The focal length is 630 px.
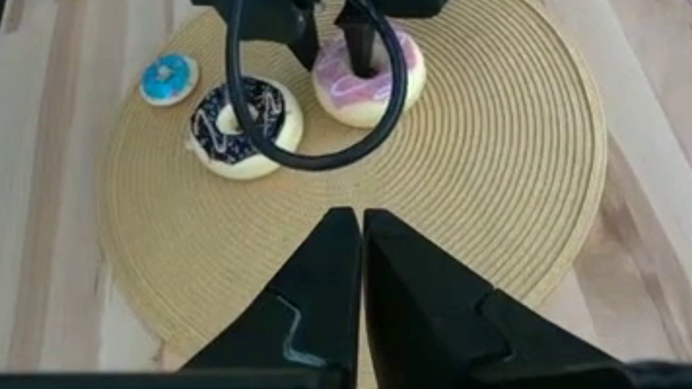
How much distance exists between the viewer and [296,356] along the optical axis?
0.062m

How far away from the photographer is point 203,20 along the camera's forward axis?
1.769 ft

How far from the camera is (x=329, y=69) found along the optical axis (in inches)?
17.82

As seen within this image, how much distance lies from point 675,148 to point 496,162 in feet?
0.366

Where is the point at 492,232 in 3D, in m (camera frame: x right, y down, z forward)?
(0.092, 0.023, 0.408)

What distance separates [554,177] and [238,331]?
0.379 m

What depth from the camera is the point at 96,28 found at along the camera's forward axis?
0.564m

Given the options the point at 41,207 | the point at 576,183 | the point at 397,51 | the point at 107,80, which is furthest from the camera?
the point at 107,80

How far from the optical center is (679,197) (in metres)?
0.399

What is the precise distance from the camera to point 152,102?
497mm

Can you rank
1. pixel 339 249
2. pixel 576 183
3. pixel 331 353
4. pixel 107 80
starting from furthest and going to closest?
pixel 107 80, pixel 576 183, pixel 339 249, pixel 331 353

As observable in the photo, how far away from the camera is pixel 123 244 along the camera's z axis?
45.3cm

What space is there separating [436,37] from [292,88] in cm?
11.8

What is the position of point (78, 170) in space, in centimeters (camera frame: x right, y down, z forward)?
(-21.4, -1.9, 49.4)

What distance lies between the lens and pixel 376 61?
0.447 m

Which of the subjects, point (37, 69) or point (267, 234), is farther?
point (37, 69)

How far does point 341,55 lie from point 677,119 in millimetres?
229

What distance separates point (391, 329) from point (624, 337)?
1.048ft

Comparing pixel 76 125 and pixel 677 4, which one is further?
pixel 76 125

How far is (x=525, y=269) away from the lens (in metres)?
0.393

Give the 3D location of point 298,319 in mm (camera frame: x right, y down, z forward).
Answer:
(-5, 13, 69)

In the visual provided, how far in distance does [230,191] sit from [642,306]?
0.895ft

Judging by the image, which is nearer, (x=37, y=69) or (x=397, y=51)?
(x=397, y=51)
